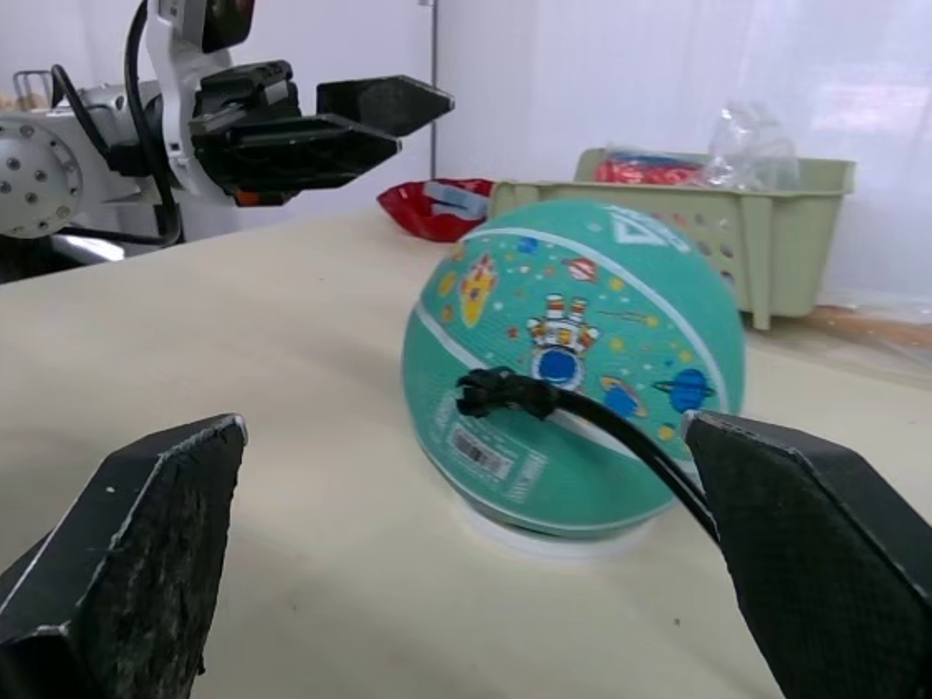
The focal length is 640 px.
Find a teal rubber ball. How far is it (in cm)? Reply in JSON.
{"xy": [585, 297], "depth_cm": 27.2}
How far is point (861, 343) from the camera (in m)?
0.549
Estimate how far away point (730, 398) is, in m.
0.292
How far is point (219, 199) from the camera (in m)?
0.312
